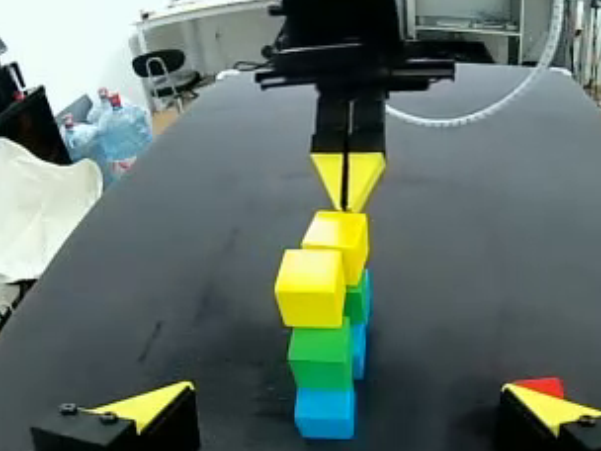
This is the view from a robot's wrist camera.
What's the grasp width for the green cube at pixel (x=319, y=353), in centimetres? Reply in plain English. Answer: For the green cube at pixel (x=319, y=353), the width is 3.1 cm.
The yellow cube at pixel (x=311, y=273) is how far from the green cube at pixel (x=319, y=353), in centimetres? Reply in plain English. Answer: The Euclidean distance from the green cube at pixel (x=319, y=353) to the yellow cube at pixel (x=311, y=273) measures 4.1 cm.
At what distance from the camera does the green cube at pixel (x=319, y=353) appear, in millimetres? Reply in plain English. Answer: Seen from the camera, the green cube at pixel (x=319, y=353) lies at a depth of 207 mm.
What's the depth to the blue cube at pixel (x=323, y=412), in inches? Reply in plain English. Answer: The range from the camera to the blue cube at pixel (x=323, y=412) is 8.3 in.
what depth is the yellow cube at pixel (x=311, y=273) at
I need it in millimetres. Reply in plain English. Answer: Along the camera's viewing axis, the yellow cube at pixel (x=311, y=273) is 210 mm out.
